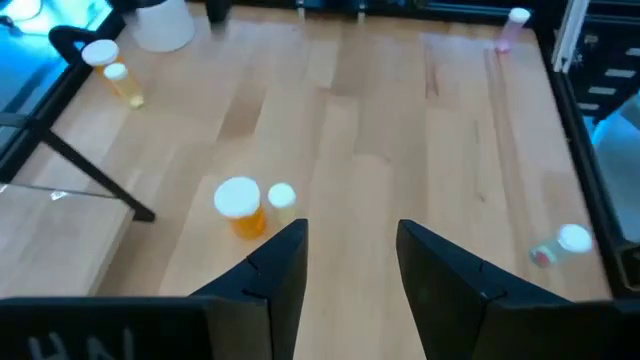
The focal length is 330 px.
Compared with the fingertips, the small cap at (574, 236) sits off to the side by 22.5 cm to the right.
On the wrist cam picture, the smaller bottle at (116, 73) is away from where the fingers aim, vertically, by 4.7 cm up.
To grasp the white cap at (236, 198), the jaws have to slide left.
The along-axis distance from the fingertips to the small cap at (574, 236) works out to 16.9 cm.
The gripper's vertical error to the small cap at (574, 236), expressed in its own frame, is 9.4 cm down.
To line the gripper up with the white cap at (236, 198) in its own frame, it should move 9.5 cm to the left and 6.7 cm down.
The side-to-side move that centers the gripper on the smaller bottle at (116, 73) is 28.1 cm to the left.
